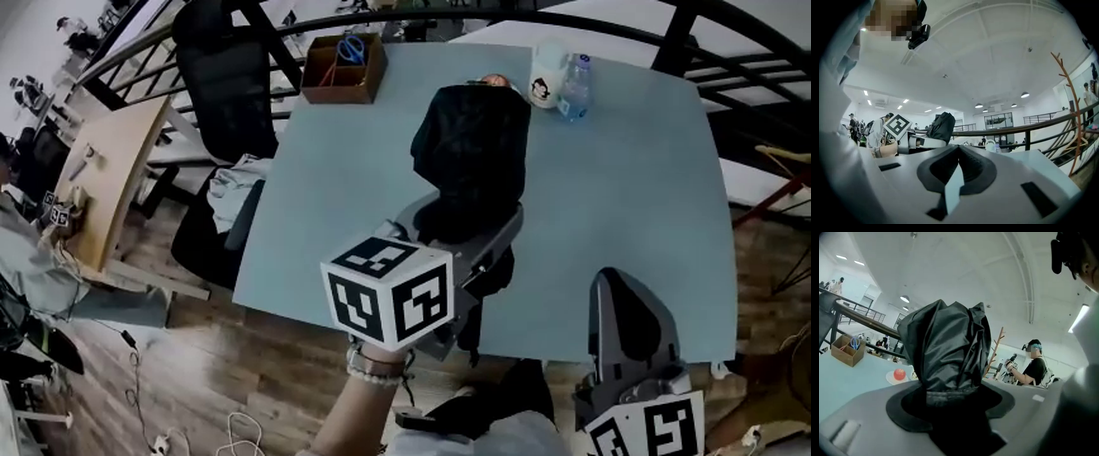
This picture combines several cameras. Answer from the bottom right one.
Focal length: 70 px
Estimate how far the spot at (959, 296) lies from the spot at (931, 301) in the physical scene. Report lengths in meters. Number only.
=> 2.28
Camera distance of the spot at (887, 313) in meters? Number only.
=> 4.12
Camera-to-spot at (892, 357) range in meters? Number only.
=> 4.35
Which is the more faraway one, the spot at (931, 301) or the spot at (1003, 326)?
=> spot at (931, 301)
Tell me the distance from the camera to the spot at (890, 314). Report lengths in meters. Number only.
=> 4.32
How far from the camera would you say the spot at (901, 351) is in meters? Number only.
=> 6.45
